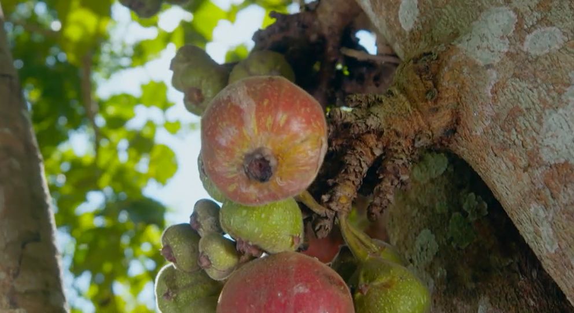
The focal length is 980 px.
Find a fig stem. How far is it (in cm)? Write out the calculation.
Position in the image: (357, 240)
Endpoints: (338, 216), (370, 256)
Size in pixels = √((370 - 338)² + (256 - 216)²) = 51 px
Physical size ≈ 1.7 cm
Depth = focal length × physical size / size in pixels = 980 × 1.7 / 51 = 32.7 cm
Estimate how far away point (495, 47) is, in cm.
30.0
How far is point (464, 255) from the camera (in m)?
0.349
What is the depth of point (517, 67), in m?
0.293
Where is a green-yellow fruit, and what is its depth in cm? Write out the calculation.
Position in the image: (265, 224)
Endpoints: (219, 218), (302, 230)
Size in pixels = √((302 - 219)² + (230 - 218)²) = 84 px
Physical size ≈ 2.6 cm
Depth = focal length × physical size / size in pixels = 980 × 2.6 / 84 = 30.3 cm
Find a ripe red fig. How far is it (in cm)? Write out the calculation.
Position in the image: (262, 139)
Endpoints: (223, 194), (301, 88)
Size in pixels = √((301 - 223)² + (194 - 88)²) = 132 px
Physical size ≈ 3.9 cm
Depth = focal length × physical size / size in pixels = 980 × 3.9 / 132 = 29.0 cm
